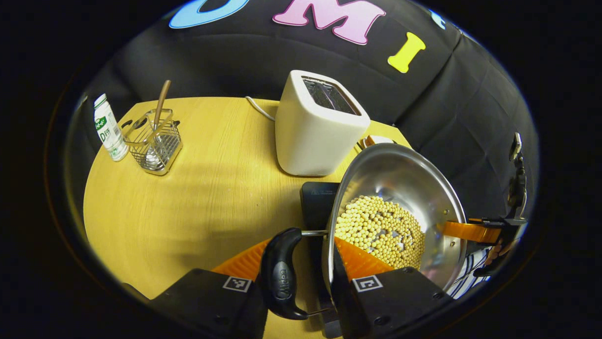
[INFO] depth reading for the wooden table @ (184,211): 20.3 cm
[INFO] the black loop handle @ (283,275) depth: 7.5 cm
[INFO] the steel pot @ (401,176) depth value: 21.4 cm
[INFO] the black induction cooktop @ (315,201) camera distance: 23.2 cm
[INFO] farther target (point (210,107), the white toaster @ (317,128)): point (210,107)
